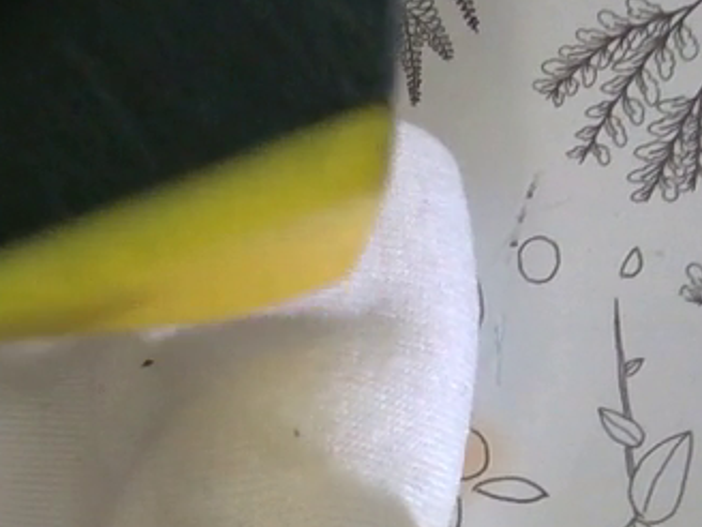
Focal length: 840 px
1. How far is point <394, 433> from me, looking through this camera?
83 mm.
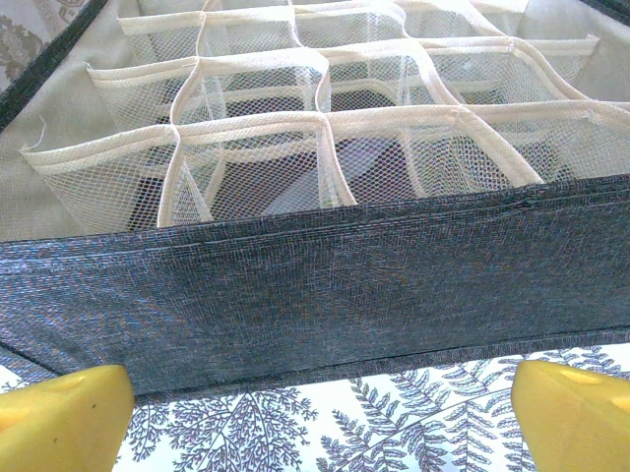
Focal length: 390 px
2. How far is point <513, 301> from me, looking through this camera?
145 mm.
